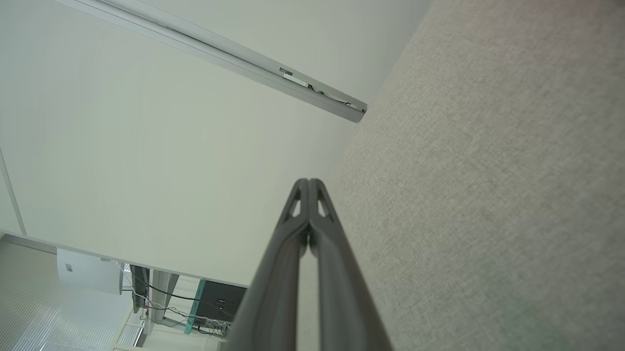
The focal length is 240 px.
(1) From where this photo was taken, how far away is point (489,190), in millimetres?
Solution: Looks like 148 millimetres.
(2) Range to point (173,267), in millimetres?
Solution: Close to 1030 millimetres.
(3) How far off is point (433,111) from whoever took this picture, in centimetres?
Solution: Close to 22 centimetres.
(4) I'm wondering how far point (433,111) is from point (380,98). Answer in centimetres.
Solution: ~12 centimetres
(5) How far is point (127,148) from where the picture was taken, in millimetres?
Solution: That's 727 millimetres.
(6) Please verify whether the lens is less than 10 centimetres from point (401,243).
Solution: No.
